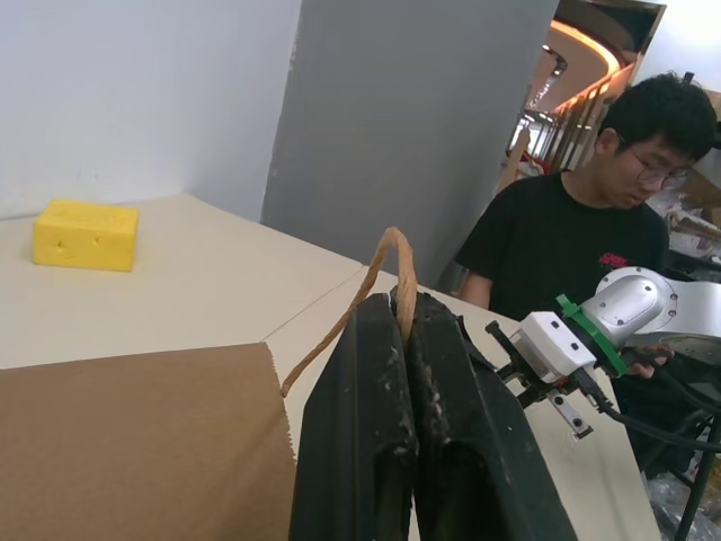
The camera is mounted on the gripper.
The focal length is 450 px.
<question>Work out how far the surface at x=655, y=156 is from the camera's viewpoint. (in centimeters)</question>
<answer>around 82.3 cm</answer>
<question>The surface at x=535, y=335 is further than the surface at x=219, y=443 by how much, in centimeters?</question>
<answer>around 22.6 cm</answer>
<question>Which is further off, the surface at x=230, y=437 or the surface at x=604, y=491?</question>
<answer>the surface at x=604, y=491</answer>
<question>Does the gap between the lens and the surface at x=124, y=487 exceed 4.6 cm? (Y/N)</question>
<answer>Y</answer>
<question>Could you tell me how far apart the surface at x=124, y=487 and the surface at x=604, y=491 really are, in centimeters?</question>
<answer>around 40.2 cm</answer>
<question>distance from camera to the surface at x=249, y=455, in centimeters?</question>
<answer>around 11.1 cm</answer>
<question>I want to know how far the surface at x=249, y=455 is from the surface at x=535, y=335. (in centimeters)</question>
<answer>around 27.7 cm</answer>
